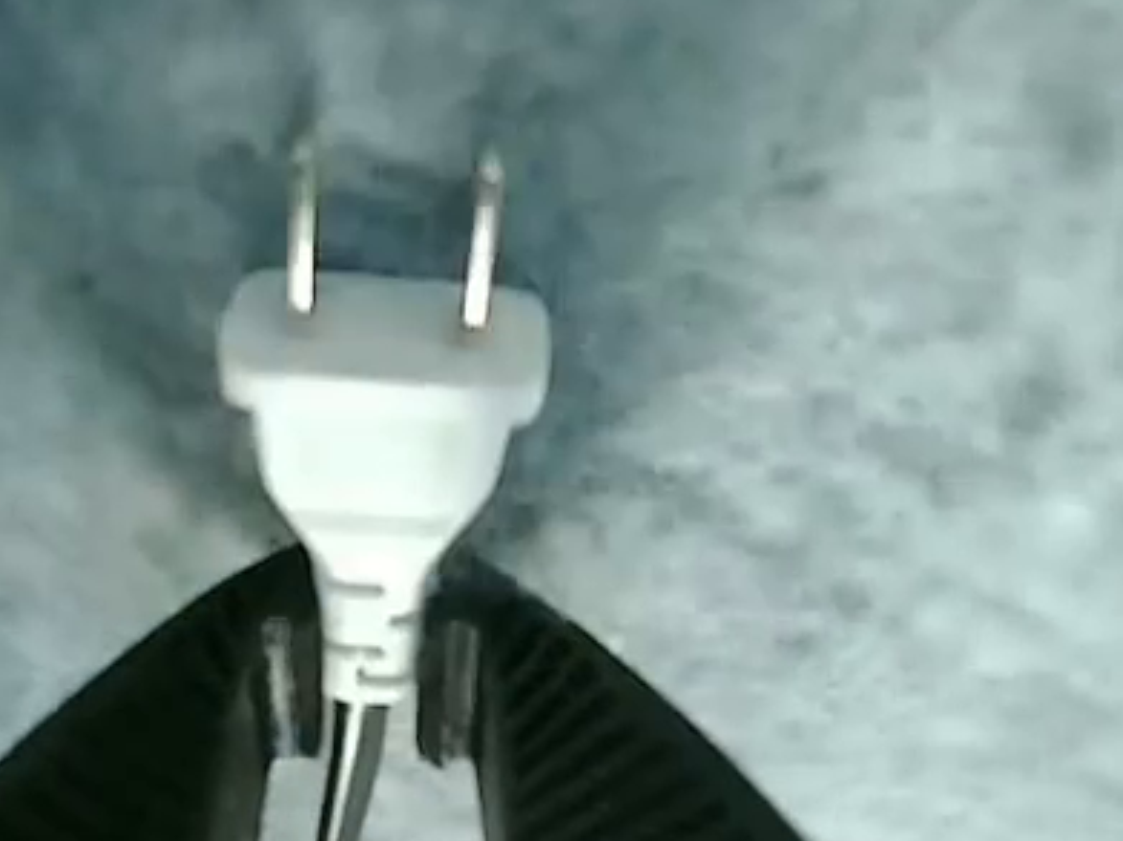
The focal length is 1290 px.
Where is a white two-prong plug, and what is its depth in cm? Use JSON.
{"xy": [389, 388], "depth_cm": 9.6}
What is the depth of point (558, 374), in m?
0.11
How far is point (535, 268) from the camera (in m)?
0.10
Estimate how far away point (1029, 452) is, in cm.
11.1
